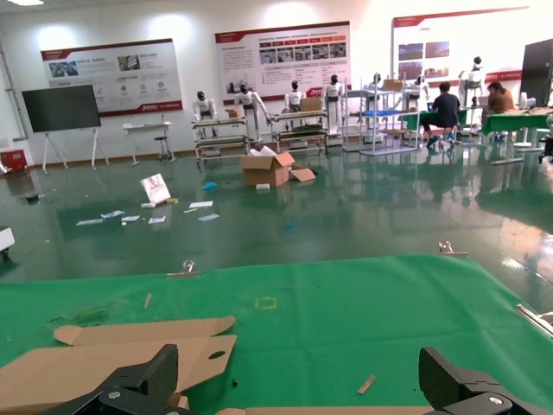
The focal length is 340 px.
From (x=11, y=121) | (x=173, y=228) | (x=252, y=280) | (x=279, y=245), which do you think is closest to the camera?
(x=252, y=280)

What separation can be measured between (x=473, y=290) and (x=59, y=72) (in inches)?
290.68

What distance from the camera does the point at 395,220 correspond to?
3148 millimetres

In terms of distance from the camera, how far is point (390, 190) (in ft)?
13.256

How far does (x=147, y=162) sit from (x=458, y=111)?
5786 millimetres

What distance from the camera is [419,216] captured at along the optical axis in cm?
323.5

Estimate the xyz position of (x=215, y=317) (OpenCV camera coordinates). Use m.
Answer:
(-0.111, 0.191, 0.597)

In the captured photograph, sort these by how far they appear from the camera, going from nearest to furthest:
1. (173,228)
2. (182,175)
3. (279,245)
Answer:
1. (279,245)
2. (173,228)
3. (182,175)

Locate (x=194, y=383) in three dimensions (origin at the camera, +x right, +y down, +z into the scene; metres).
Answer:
(-0.096, 0.199, 0.385)

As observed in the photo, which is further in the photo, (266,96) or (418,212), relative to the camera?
(266,96)

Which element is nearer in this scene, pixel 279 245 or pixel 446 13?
pixel 279 245

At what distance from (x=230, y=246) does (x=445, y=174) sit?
3364 millimetres

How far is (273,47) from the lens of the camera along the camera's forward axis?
627.4 cm

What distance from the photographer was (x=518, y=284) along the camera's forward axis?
2.084 meters

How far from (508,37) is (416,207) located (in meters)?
4.938

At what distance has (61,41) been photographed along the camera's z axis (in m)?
5.893

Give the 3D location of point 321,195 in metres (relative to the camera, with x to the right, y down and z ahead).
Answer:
(0.511, -0.163, 3.996)

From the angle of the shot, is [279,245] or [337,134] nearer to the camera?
[279,245]

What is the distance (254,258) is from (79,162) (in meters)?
5.625

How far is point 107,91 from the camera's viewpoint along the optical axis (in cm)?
620.4

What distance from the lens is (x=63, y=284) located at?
29.97 inches

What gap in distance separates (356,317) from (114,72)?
22.674 feet

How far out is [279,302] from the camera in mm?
629
